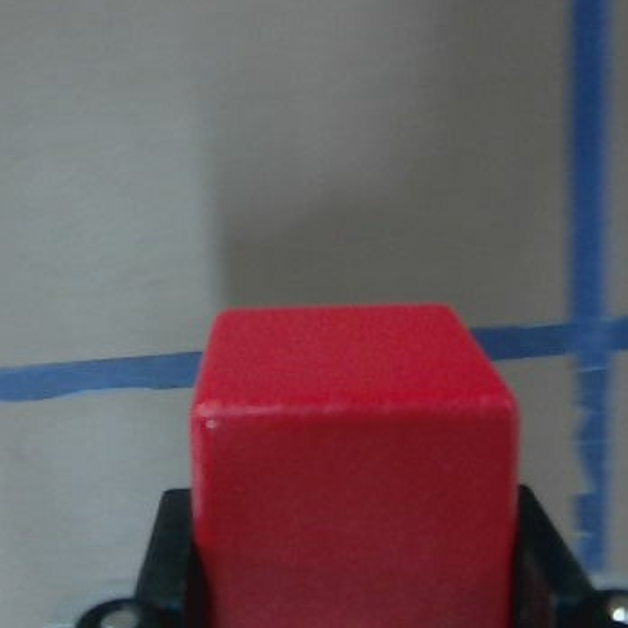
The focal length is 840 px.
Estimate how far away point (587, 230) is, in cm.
22.2
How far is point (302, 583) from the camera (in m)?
0.132
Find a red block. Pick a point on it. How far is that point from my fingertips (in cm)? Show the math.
Where the fingertips would meet: pixel (344, 532), depth: about 16.0 cm
Red block: pixel (352, 428), depth: about 12.7 cm
Forward = object depth - fingertip depth = 12.7 - 16.0 = -3.3 cm
Right of the fingertips: about -0.1 cm
Down from the fingertips: about -2.8 cm
Total distance = sqrt(forward^2 + right^2 + down^2) = sqrt((-3.3)^2 + (-0.1)^2 + (-2.8)^2) = 4.3 cm
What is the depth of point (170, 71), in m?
0.215
